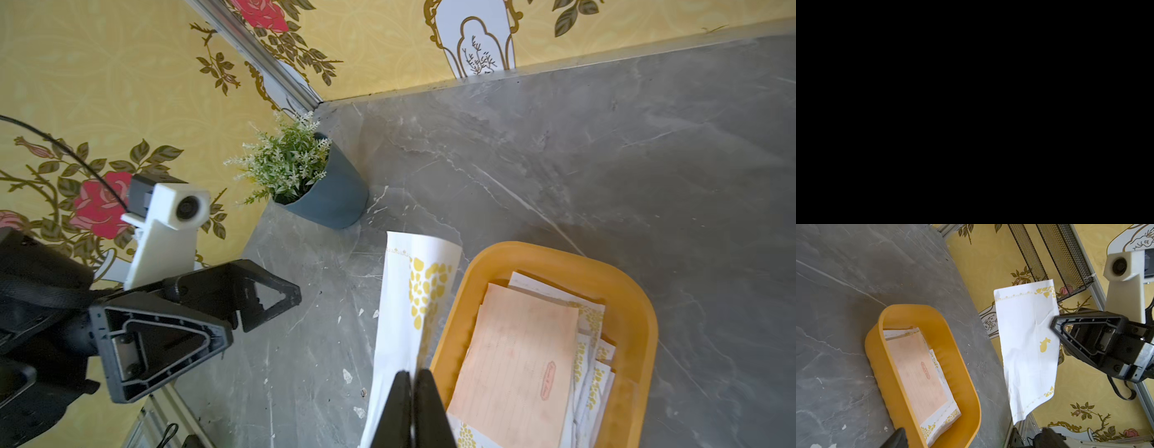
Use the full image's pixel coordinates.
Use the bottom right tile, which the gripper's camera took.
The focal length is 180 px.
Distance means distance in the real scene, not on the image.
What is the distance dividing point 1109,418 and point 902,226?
0.94 meters

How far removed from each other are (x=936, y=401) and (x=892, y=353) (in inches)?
4.49

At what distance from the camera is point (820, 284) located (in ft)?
0.83

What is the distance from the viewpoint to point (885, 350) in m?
0.23

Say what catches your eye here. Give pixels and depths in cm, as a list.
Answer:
- peach sheet [919, 375]: 31.8 cm
- hanging sheet [1026, 348]: 19.6 cm

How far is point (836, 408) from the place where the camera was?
213 millimetres

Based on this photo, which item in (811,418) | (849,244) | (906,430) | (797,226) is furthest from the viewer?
(849,244)

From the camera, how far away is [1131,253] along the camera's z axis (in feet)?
0.62

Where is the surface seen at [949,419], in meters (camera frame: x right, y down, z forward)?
(-0.049, 0.151, 0.339)

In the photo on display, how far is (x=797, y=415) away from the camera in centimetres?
18.2

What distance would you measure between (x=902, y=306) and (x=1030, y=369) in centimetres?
21.3

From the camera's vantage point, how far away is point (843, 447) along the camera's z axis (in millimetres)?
205

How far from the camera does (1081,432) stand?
72.5cm

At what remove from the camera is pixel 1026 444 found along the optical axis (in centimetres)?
61.8

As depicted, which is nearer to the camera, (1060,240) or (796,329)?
(796,329)

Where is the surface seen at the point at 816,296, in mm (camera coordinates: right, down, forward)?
(-222, -52, 243)

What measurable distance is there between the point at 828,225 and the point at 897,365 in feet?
0.84

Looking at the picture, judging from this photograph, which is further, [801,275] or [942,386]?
[942,386]
